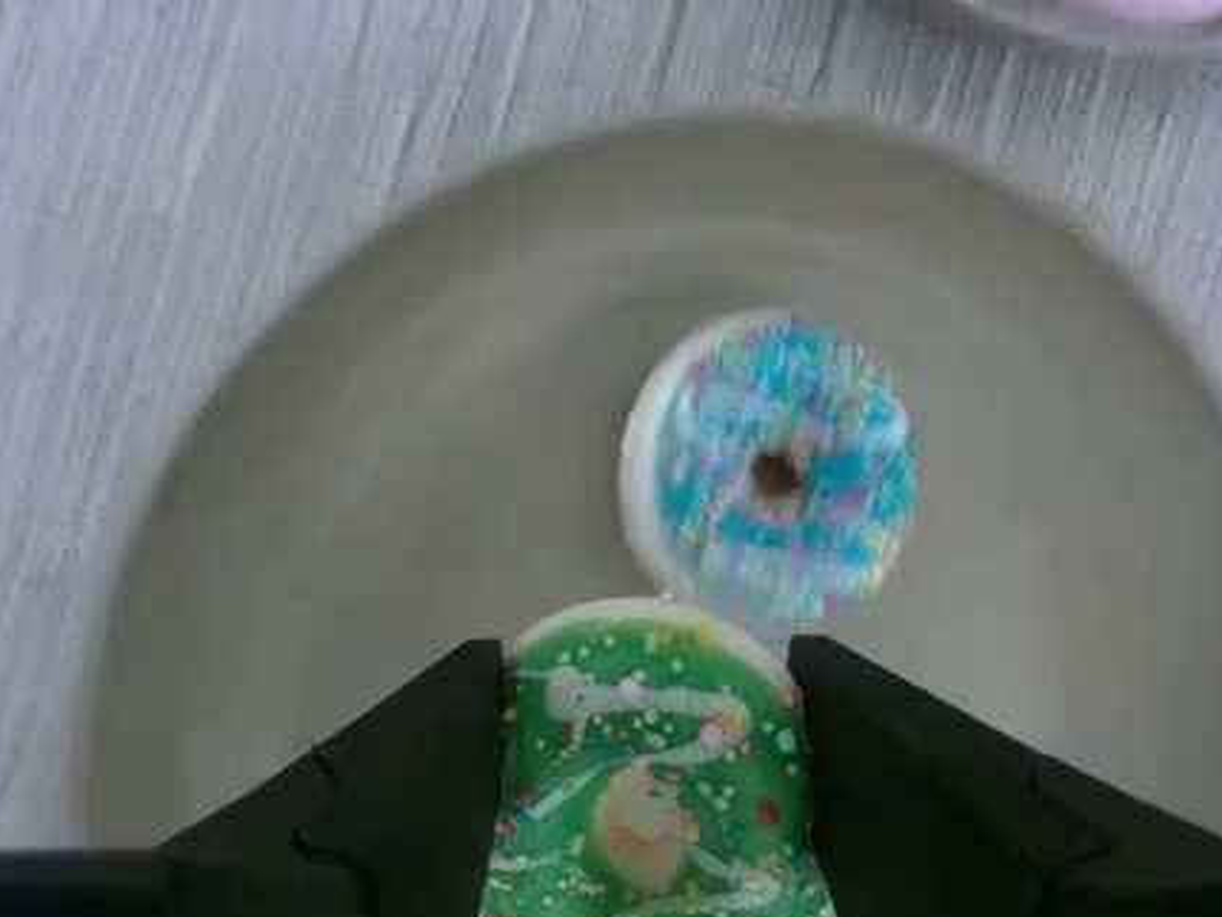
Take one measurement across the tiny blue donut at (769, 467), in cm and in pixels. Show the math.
Actual size ≈ 5.0 cm
Opposite edges: (633, 417), (909, 519)
Size in the image = sqrt((909 - 633)^2 + (519 - 417)^2) = 294 px
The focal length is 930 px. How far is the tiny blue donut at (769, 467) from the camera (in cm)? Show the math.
Depth = focal length * actual size / size in the image = 930 * 5.0 / 294 = 15.8 cm
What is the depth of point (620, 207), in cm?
14.5
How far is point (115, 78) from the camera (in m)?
0.139
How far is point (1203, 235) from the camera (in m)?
0.186
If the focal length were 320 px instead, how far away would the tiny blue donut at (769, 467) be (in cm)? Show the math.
Depth = focal length * actual size / size in the image = 320 * 5.0 / 294 = 5.4 cm
